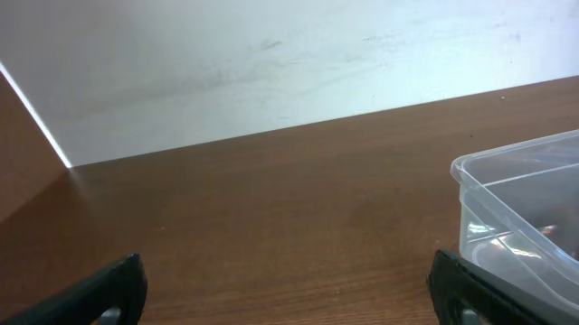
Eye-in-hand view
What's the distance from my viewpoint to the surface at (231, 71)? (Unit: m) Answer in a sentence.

It's about 0.570 metres away.

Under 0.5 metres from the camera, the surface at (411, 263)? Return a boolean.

true

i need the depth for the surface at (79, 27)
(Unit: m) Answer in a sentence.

I'd say 0.532 metres.

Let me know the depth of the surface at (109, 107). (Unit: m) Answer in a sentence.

It's about 0.607 metres away.

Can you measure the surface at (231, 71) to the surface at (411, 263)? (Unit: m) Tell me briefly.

Just about 0.460 metres.

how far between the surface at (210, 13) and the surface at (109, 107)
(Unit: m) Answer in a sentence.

I'd say 0.294 metres.

